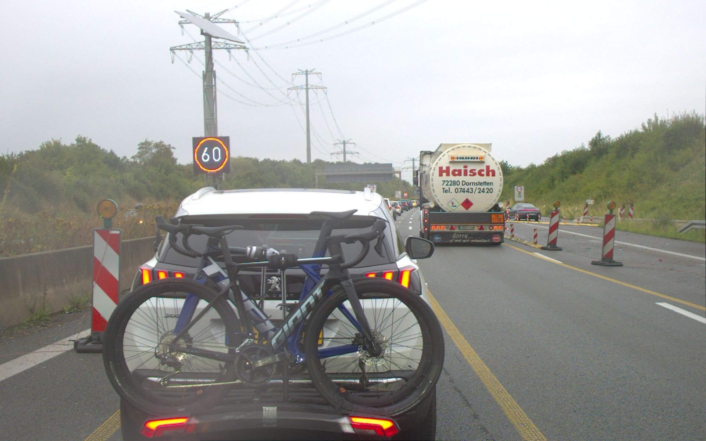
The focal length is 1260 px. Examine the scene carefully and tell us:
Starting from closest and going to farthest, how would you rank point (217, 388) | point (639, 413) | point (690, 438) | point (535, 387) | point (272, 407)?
point (272, 407)
point (217, 388)
point (690, 438)
point (639, 413)
point (535, 387)

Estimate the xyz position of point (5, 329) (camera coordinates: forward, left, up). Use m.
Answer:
(13.47, 3.69, -1.20)

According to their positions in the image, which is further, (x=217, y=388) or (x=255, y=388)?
(x=217, y=388)

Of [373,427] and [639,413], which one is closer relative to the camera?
[373,427]

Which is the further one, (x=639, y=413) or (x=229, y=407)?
(x=639, y=413)

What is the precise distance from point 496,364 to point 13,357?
178 inches

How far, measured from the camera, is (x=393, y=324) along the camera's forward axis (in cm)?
674

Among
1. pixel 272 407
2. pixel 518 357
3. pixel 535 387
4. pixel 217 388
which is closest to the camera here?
pixel 272 407

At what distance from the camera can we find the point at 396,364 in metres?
6.18

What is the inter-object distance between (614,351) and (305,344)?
273 inches

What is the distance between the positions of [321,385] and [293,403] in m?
0.16

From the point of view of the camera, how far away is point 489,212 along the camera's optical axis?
132 ft

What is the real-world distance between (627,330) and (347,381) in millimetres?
8728

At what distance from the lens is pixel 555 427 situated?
8473mm

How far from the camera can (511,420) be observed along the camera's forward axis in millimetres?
8689

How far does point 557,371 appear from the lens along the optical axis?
11.1m

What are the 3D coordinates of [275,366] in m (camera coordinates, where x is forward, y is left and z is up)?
(6.02, 0.36, -0.72)

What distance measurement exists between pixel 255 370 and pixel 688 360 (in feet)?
22.8

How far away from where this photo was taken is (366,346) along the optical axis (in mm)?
6633

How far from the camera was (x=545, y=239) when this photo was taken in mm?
40864

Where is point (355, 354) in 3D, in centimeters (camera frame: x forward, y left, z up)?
(658, -3, -72)

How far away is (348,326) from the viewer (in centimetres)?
665

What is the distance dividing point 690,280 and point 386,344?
18.7 m
